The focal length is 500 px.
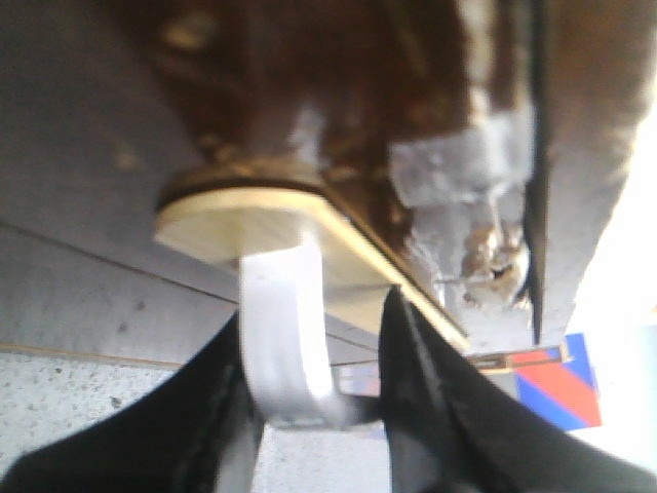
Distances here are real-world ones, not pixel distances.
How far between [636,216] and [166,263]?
95mm

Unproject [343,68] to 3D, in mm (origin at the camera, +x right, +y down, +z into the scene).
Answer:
(1, -16, 52)

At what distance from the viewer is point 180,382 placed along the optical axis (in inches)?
3.24

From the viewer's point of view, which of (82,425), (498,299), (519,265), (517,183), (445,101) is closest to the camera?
(445,101)

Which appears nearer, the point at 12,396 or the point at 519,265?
the point at 519,265

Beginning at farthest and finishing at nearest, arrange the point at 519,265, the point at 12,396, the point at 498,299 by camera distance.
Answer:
the point at 12,396, the point at 498,299, the point at 519,265

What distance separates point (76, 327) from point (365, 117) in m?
0.137

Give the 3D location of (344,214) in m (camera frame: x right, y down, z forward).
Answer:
(0.003, -0.002, 0.086)

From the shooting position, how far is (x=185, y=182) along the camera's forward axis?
2.87 inches

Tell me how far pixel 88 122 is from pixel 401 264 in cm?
7.6

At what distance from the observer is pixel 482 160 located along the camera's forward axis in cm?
7.2

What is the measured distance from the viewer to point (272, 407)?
87mm

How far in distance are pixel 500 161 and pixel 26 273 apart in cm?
9.8

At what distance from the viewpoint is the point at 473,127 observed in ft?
0.208

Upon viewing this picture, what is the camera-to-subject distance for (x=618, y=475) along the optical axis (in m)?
0.062

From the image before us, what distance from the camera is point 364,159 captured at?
6.9cm

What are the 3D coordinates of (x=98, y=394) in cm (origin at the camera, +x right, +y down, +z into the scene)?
(-10.8, 8.0, 23.8)

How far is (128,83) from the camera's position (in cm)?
5.3

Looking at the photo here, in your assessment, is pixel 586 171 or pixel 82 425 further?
pixel 82 425

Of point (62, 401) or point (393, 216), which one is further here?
point (62, 401)

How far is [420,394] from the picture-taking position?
0.089 meters

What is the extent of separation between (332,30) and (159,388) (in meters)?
0.063

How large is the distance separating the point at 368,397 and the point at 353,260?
3.4 centimetres
